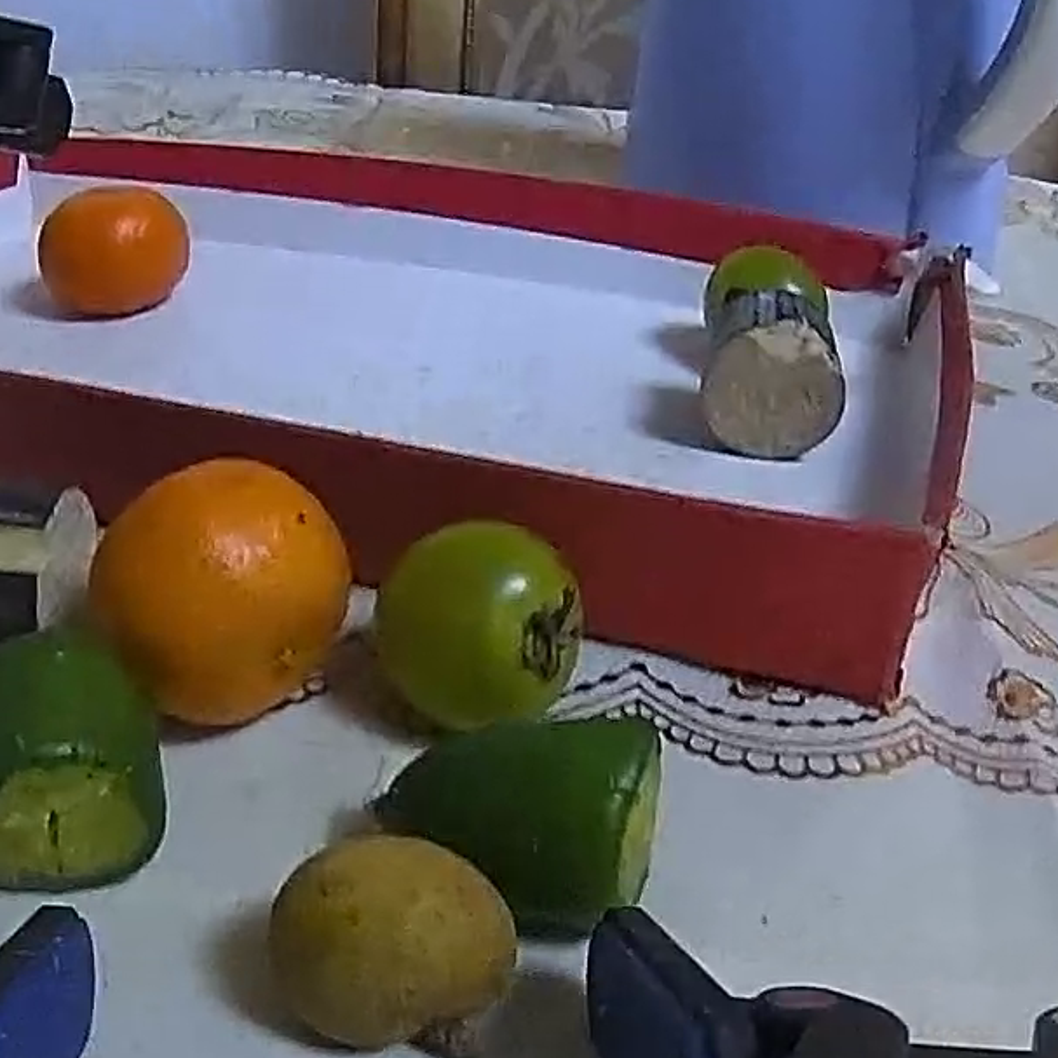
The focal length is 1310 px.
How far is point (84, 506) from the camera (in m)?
0.225
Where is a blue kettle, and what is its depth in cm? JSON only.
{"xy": [854, 47], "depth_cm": 37.5}
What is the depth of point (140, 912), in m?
0.184
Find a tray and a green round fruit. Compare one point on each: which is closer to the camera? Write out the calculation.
Tray: at (438, 345), depth ≈ 35.8 cm
Green round fruit: at (476, 614), depth ≈ 20.4 cm
Depths: 20.4 < 35.8
Answer: green round fruit
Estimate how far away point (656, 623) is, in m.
0.230
